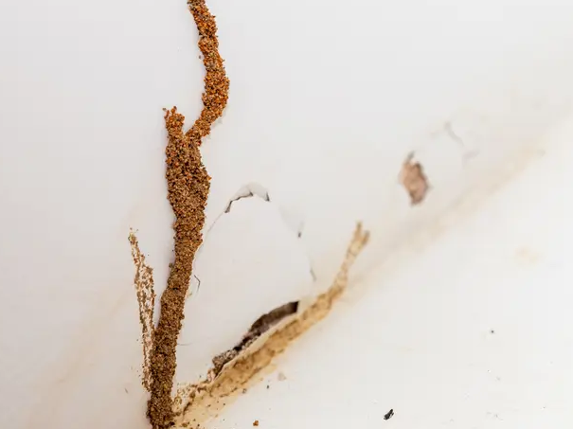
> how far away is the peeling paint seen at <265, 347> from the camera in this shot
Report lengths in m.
Seen from the camera, the peeling paint seen at <265, 347> lies at a depth of 0.431 meters.
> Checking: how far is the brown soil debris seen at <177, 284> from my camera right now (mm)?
The brown soil debris seen at <177, 284> has a depth from the camera of 393 millimeters.
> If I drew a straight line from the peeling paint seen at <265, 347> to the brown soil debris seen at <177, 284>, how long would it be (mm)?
The straight-line distance between the peeling paint seen at <265, 347> and the brown soil debris seen at <177, 284> is 47 millimeters.
